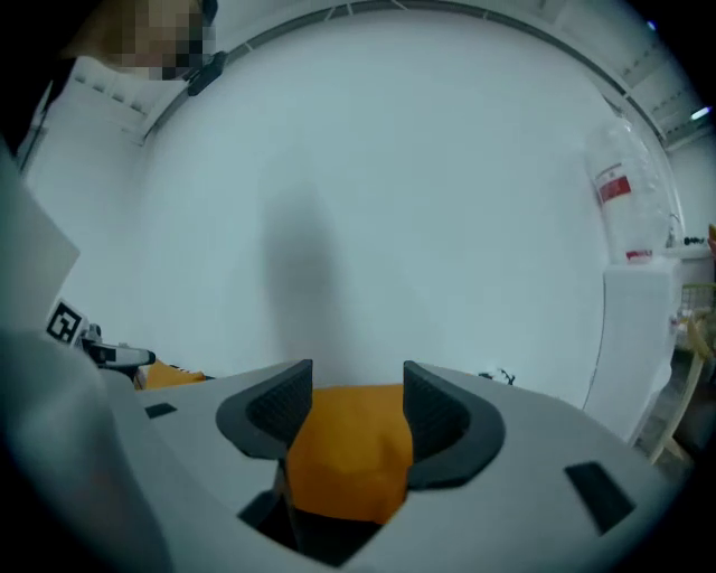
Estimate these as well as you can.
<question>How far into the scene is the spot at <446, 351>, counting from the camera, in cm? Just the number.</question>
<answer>35.5</answer>
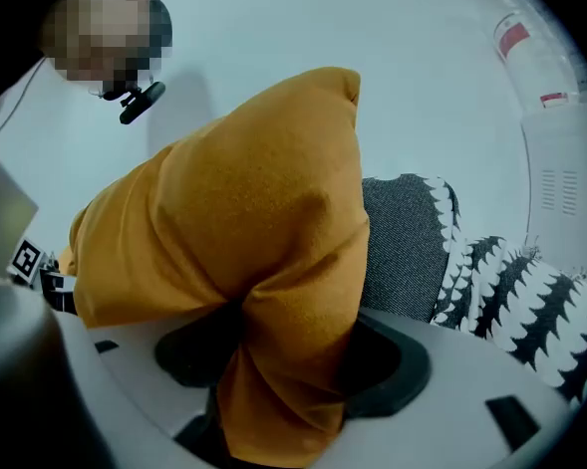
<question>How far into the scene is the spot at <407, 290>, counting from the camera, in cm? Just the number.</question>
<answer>14.4</answer>
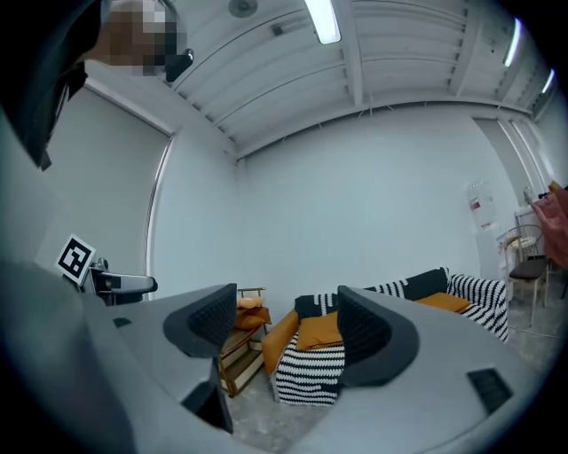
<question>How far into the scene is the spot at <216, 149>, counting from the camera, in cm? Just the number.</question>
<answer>147.6</answer>
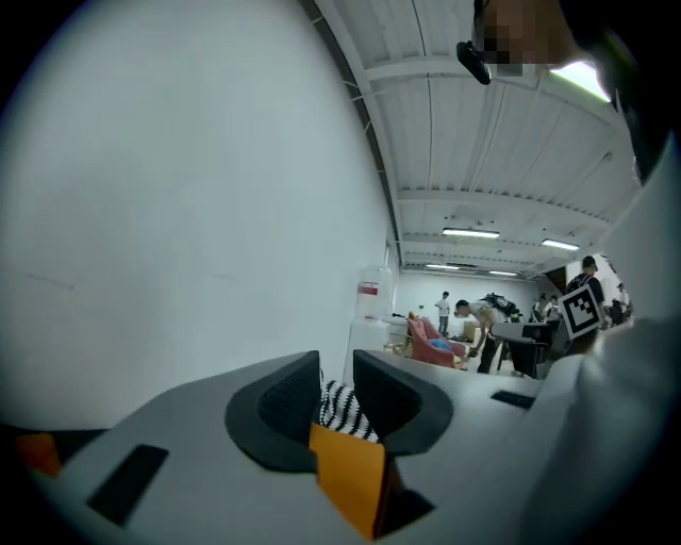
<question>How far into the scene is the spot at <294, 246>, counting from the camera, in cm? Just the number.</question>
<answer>56.9</answer>
